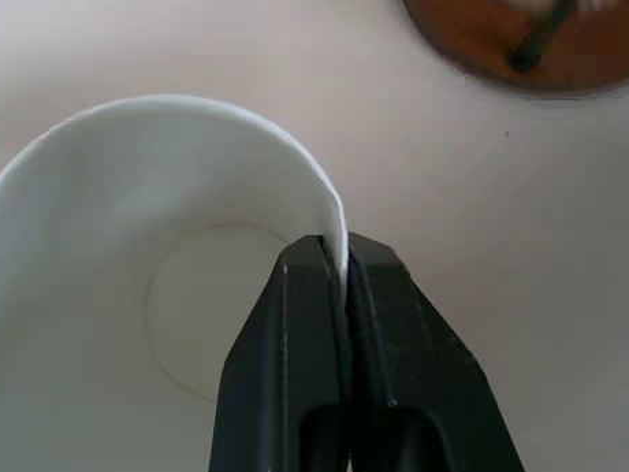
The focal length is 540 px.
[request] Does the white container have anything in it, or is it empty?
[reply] The white container looks empty.
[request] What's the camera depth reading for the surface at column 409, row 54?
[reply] Approx. 18.4 centimetres
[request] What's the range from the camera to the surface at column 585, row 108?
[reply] Approx. 18.0 centimetres
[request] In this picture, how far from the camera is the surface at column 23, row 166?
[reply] Approx. 7.7 centimetres
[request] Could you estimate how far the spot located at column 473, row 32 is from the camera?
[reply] Approx. 18.3 centimetres
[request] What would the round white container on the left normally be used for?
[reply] holding drinks or food
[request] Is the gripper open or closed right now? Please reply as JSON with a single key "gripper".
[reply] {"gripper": "closed"}
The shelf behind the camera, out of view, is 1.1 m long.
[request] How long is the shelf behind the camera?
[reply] 1.1 m
